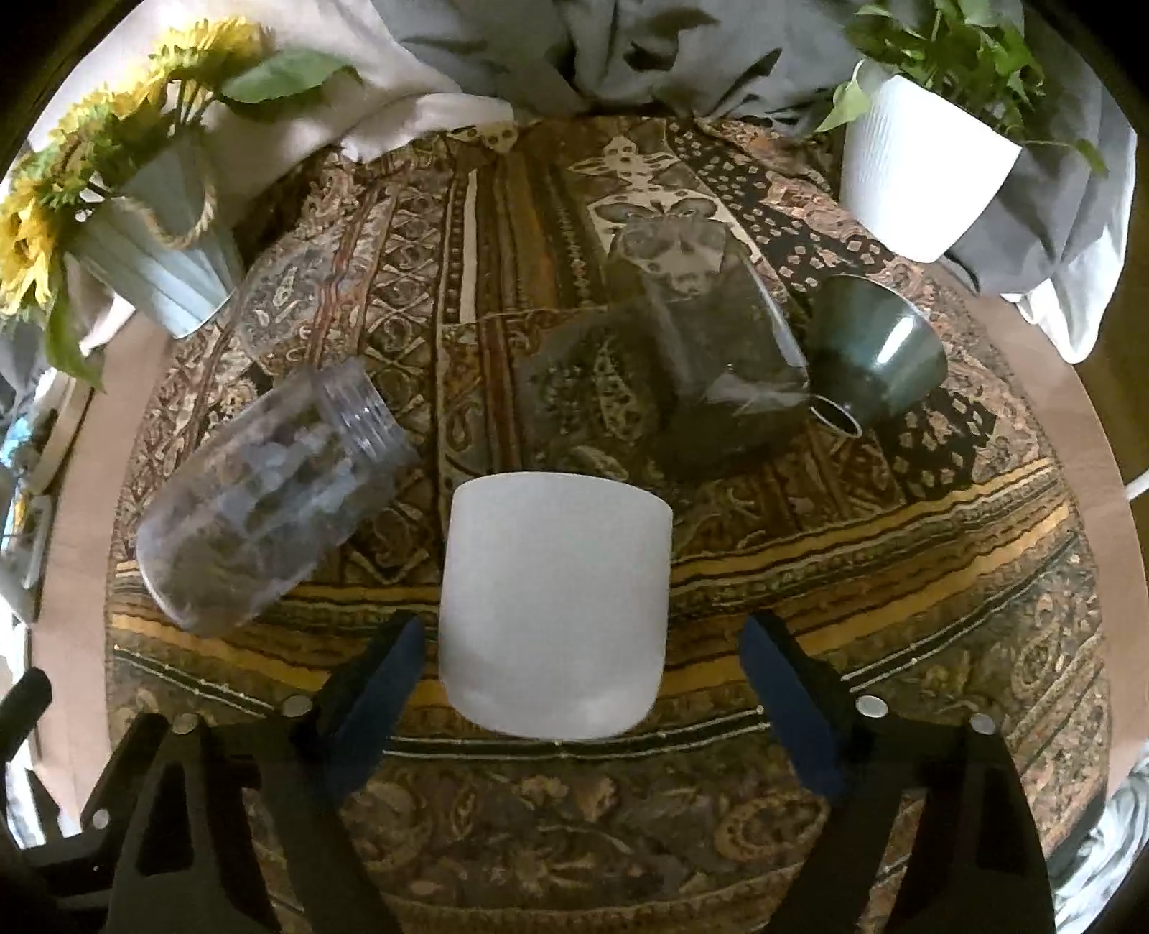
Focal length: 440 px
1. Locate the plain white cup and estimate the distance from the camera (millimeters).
[557, 610], 102 mm
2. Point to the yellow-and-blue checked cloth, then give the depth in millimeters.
Yellow-and-blue checked cloth not visible.
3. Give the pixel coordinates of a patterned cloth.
[898, 561]
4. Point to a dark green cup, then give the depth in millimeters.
[880, 351], 147 mm
